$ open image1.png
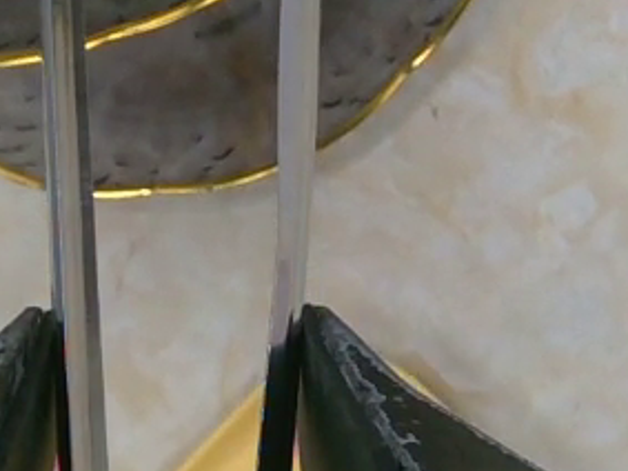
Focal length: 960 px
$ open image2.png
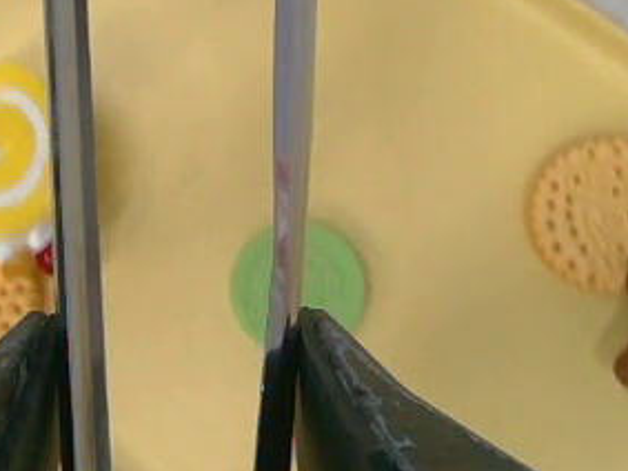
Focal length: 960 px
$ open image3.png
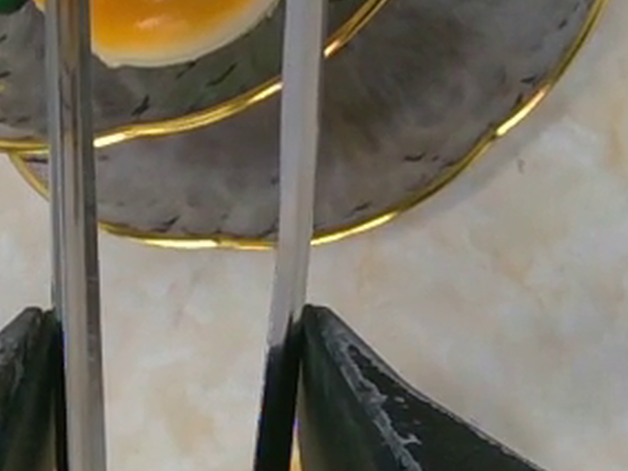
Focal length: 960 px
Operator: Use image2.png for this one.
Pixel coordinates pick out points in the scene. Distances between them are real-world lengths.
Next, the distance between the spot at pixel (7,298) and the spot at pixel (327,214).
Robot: Close to 111 mm.
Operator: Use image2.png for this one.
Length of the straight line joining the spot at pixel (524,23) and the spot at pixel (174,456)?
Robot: It comes to 183 mm.
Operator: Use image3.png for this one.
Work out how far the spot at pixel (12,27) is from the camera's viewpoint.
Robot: Its depth is about 228 mm.
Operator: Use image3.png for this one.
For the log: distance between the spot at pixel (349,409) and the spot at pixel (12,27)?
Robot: Around 161 mm, point to point.
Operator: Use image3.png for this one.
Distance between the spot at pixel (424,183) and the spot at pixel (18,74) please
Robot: Estimated: 130 mm.
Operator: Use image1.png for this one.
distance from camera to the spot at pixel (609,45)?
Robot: I'd estimate 333 mm.
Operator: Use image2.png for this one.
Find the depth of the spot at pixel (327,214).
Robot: 321 mm, roughly.
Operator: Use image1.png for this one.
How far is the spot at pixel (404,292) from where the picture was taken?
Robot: The spot at pixel (404,292) sits about 319 mm away.
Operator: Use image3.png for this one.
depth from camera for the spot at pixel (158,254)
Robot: It's about 335 mm away.
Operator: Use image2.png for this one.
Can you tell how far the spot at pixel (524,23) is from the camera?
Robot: Depth: 319 mm.
